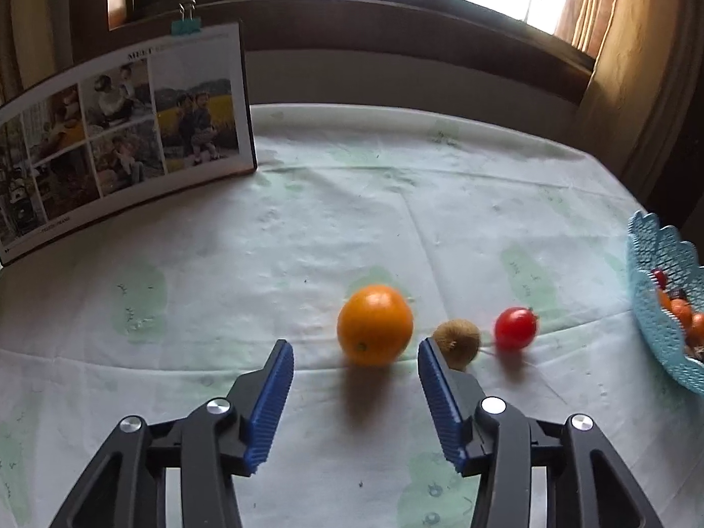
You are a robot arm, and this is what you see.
What width must the gripper clear to close on the round orange fruit? Reply in plain English.
Answer: Looks like 3.5cm.
What's the distance to the round orange fruit from the camera position? Reply in plain English.
Answer: Roughly 13.4cm.
Figure out whether the clipped photo collage board or the small fuzzy brown kiwi is nearer the camera. Reply in plain English.
Answer: The small fuzzy brown kiwi sits closer.
Depth of the small red tomato from the viewer? Reply in plain English.
Answer: The camera is 15.7cm from the small red tomato.
How far does the pale green-patterned tablecloth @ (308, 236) lie from the point of view of this shot? Reply in plain English.
Answer: About 21.3cm.
